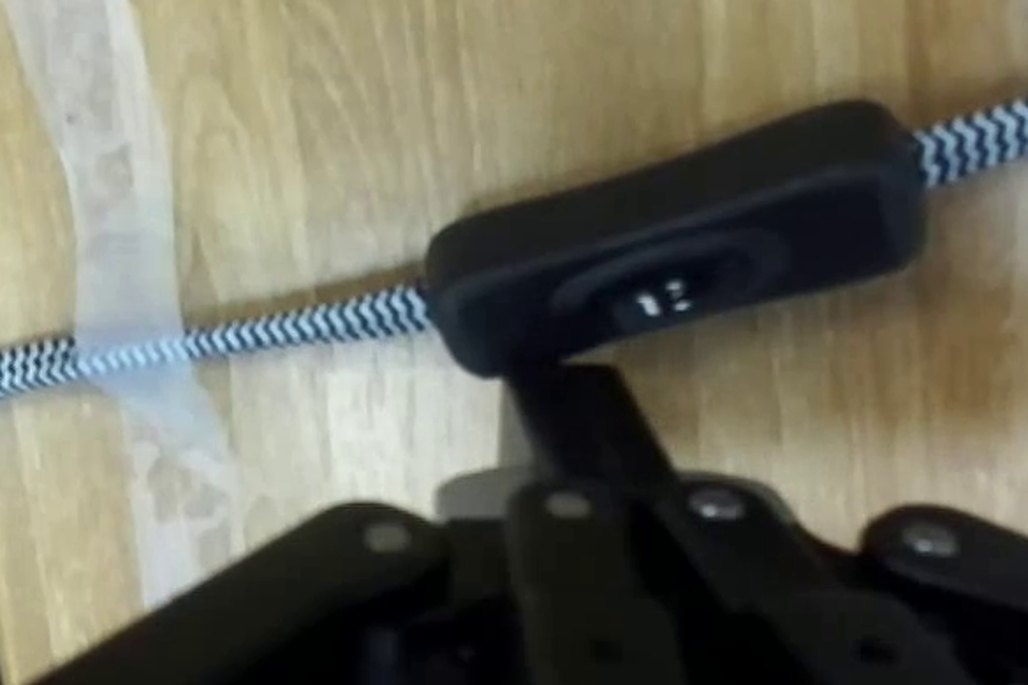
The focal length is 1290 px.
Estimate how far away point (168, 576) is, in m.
0.20
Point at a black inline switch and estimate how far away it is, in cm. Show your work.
Pixel: (775, 215)
Endpoints: (429, 310), (919, 171)
Span in pixels = sqrt((919 - 429)^2 + (310 - 171)^2) = 509 px
True span ≈ 5.6 cm
Depth = focal length * true span / span in pixels = 1290 * 5.6 / 509 = 14.2 cm
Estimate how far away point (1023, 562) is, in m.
0.12
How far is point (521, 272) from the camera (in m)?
0.15
